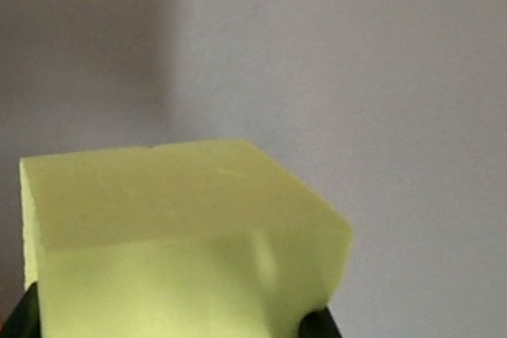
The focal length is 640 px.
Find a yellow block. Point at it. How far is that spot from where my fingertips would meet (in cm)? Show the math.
Where the fingertips would meet: at (175, 337), depth: about 16.4 cm
Yellow block: at (180, 258), depth: about 12.0 cm
Forward = object depth - fingertip depth = 12.0 - 16.4 = -4.4 cm
Right of the fingertips: about 0.4 cm
Down from the fingertips: about -3.2 cm
Distance = sqrt(forward^2 + right^2 + down^2) = sqrt((-4.4)^2 + 0.4^2 + (-3.2)^2) = 5.5 cm
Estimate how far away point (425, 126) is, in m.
0.270
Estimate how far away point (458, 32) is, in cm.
25.1
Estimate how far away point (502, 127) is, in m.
0.278
